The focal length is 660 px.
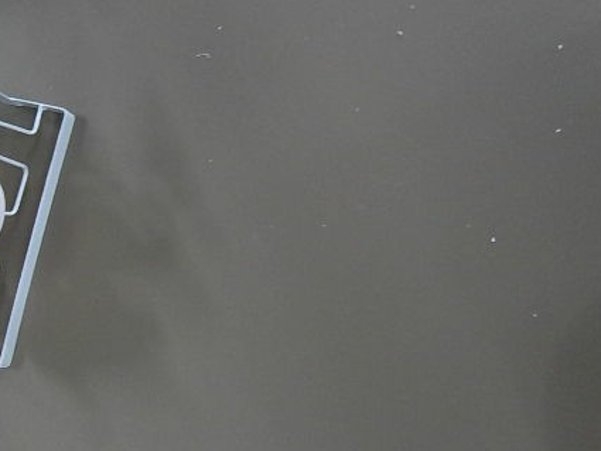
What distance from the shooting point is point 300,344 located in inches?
19.84

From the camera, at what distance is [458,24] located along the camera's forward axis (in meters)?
0.524

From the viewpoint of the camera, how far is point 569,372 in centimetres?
47.0

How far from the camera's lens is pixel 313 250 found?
514 millimetres

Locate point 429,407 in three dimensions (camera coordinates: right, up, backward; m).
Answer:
(0.093, -0.133, -0.482)

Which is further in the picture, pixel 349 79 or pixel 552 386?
pixel 349 79

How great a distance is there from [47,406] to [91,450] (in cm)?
5.3

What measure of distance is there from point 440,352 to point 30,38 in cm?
44.7

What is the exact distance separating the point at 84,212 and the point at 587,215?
1.296ft

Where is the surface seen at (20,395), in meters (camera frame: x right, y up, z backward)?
(-0.235, -0.142, -0.536)

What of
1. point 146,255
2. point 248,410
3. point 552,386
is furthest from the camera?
point 146,255

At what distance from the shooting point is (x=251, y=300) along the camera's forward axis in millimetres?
516

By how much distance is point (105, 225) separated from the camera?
1.792ft

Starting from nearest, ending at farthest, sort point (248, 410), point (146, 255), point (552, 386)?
point (552, 386), point (248, 410), point (146, 255)

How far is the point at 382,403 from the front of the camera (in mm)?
487

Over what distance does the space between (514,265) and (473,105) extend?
125 millimetres

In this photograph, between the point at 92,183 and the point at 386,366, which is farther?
the point at 92,183

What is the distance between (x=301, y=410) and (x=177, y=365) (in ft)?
0.346

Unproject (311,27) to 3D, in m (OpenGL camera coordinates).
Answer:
(0.009, 0.162, -0.544)

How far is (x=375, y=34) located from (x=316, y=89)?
6.4cm

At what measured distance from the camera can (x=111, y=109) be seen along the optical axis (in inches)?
22.15

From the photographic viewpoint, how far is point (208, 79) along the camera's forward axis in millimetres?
552

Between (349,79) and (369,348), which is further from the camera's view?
(349,79)
